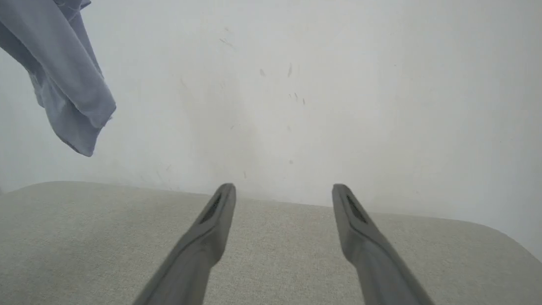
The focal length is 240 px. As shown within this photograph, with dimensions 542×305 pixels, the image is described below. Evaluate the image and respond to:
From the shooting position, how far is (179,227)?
39.6cm

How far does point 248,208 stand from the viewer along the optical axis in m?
0.461

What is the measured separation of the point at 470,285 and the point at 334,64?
1.474 feet

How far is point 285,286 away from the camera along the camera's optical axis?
0.281m

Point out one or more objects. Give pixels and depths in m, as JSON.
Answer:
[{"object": "white wall", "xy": [366, 81], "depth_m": 0.518}]

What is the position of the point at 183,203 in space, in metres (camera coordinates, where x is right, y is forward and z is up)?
(-0.170, 0.482, -0.101)

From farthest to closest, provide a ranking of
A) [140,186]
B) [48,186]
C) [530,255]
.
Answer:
[140,186] > [48,186] > [530,255]

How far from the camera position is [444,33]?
45.6 centimetres

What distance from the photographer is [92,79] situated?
0.282 meters

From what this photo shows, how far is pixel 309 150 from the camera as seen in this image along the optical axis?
0.599m

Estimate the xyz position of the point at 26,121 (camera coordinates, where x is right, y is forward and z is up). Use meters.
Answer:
(-0.769, 0.777, 0.096)

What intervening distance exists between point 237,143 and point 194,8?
0.319 m

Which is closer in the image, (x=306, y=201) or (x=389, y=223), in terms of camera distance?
(x=389, y=223)

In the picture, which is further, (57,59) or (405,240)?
(405,240)

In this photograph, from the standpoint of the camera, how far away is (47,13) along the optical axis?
23.8 cm

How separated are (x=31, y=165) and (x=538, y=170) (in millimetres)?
1458

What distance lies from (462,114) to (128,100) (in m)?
0.808

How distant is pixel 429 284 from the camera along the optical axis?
0.932 ft
